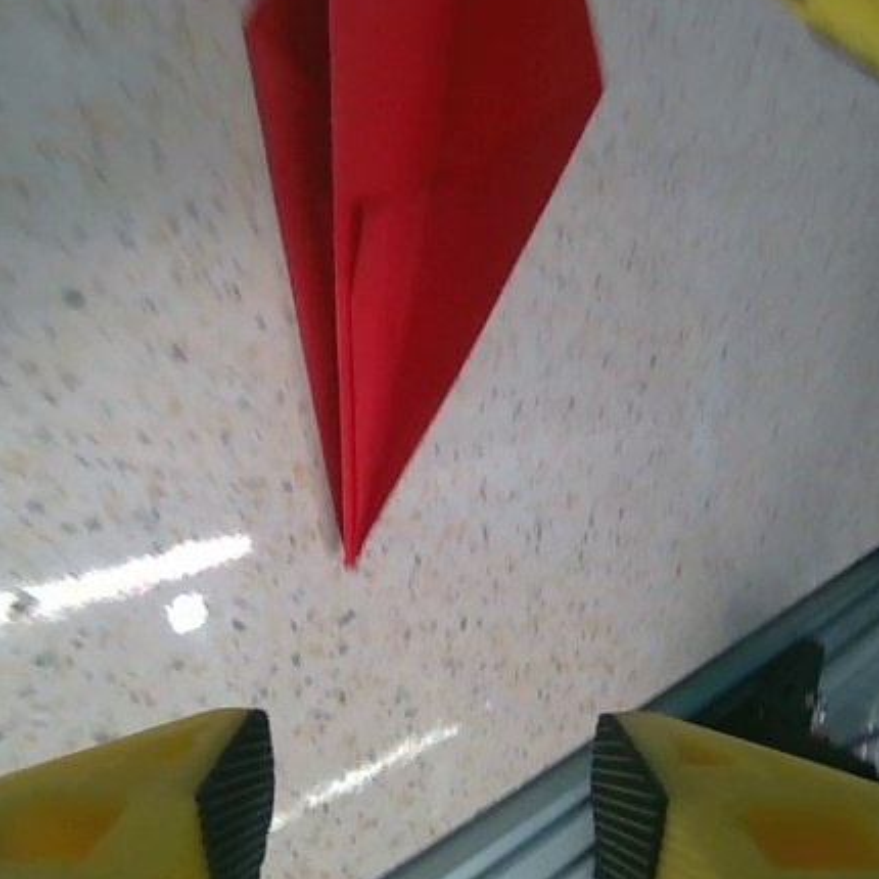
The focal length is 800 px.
> Work out how much the end effector should move sideways and vertically to point at the paper plane @ (401, 213).
1) left by 0.3 inches and down by 1.5 inches
2) left by 0.3 inches and up by 1.5 inches
2) left by 0.3 inches and up by 1.5 inches
> Does the end effector have to travel left to line up with the rail @ (763, 655)?
1) No
2) Yes
1) No
> How far past the fingertips, in the pointing direction, is the rail @ (763, 655)?
1) 16.1 inches
2) 10.5 inches
2) 10.5 inches
